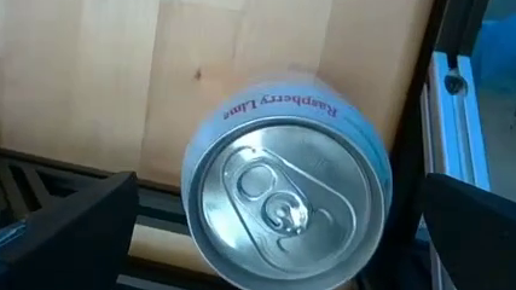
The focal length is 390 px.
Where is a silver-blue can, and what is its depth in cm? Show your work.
Pixel: (285, 179)
Edge pixels: (215, 111), (358, 270)
Span in pixels = √((358 − 215)² + (270 − 111)²) = 214 px
True span ≈ 6.3 cm
Depth = focal length × true span / span in pixels = 390 × 6.3 / 214 = 11.5 cm
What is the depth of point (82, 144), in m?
0.245
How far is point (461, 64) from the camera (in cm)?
19.0
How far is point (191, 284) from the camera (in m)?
0.236
